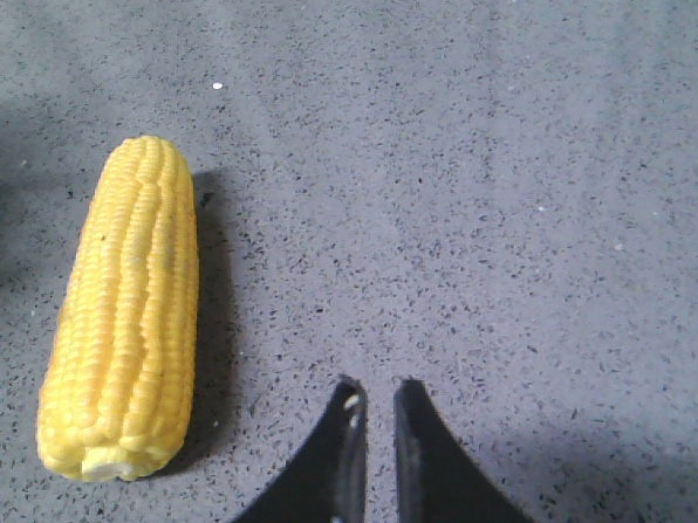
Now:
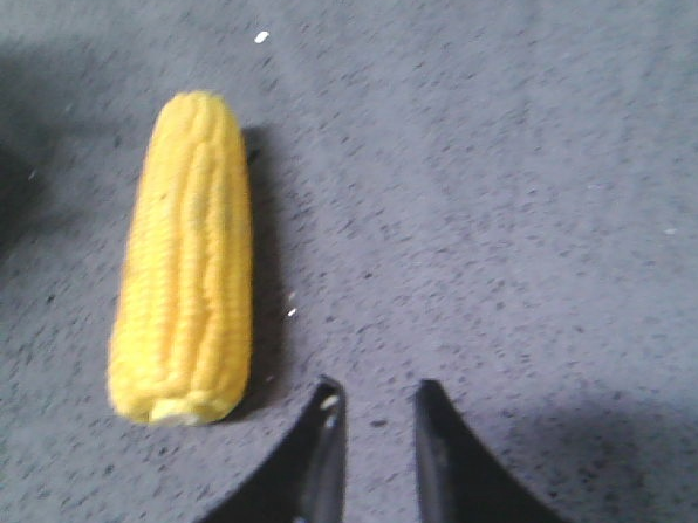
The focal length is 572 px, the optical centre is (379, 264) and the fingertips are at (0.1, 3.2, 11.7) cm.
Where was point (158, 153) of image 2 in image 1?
[102, 197]
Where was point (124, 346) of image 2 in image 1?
[53, 393]
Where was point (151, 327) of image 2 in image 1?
[82, 370]
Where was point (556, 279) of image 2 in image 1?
[510, 300]
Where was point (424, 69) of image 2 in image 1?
[376, 107]
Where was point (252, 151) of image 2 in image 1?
[204, 194]
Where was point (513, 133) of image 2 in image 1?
[464, 163]
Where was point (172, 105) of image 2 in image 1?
[120, 150]
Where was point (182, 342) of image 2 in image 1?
[113, 383]
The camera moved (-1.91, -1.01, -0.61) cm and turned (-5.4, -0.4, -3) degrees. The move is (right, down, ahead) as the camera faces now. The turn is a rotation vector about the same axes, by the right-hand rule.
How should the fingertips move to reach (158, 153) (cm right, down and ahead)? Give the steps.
Same point in image 1: (102, 197)
Lens distortion: small
Without the rotation = (102, 197) rotated by (5.4, 0.4, 3) degrees = (108, 127)
Shift in x = 108 − 158 = -50 px
Pixels from centre = 108 − 379 = -271 px
Depth = (focal length × move right − pixels from centre × move ahead) / shift = (572 × (-1.91) − (-271) × (-0.61)) / (-50) = (-1092.52 − 165.31) / (-50) = -1257.83 / (-50) = 25.2 cm
Right of the camera = (x − centre x) × depth / focal length = (158 − 379) × 25.2 / 572 = -9.7 cm
Down from the camera = (y − centre y) × depth / focal length = (153 − 264) × 25.2 / 572 = -4.9 cm
From the fingertips = (right, down, depth) − fingertips = (-9.7, -4.9, 25.2) − (0.1, 3.2, 11.7) = (-9.8, -8.1, 13.5) cm
Between the fingers? no
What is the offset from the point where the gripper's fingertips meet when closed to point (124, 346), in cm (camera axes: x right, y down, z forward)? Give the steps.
Same point in image 1: (53, 393)
Lens distortion: small
Without the rotation = (53, 393) rotated by (5.4, 0.4, 3) degrees = (58, 320)
Shift in x = 58 − 124 = -66 px
Pixels from centre = 58 − 379 = -321 px
Depth = (focal length × move right − pixels from centre × move ahead) / shift = (572 × (-1.91) − (-321) × (-0.61)) / (-66) = (-1092.52 − 195.81) / (-66) = -1288.33 / (-66) = 19.5 cm
Right of the camera = (x − centre x) × depth / focal length = (124 − 379) × 19.5 / 572 = -8.7 cm
Down from the camera = (y − centre y) × depth / focal length = (346 − 264) × 19.5 / 572 = 2.8 cm
From the fingertips = (right, down, depth) − fingertips = (-8.7, 2.8, 19.5) − (0.1, 3.2, 11.7) = (-8.8, -0.4, 7.8) cm
Between the fingers? no
